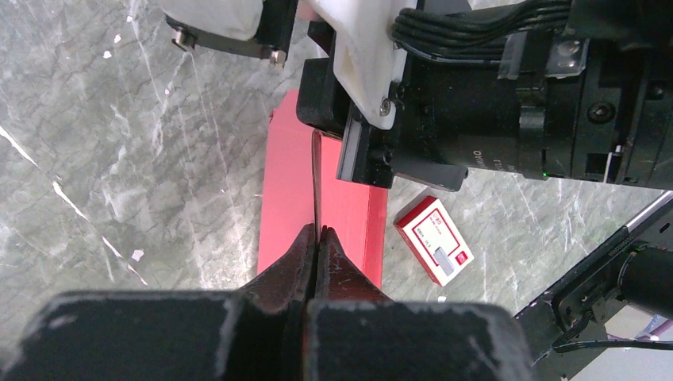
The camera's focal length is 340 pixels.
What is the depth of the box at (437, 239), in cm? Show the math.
Actual size ≈ 4.0 cm
Endpoints: (415, 254), (456, 227)
Size in the image = √((456 − 415)² + (254 − 227)²) = 49 px
Depth = focal length × actual size / size in the image = 340 × 4.0 / 49 = 27.8 cm
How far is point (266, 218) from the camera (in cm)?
23.0
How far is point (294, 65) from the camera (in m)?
0.227
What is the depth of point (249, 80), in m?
0.221
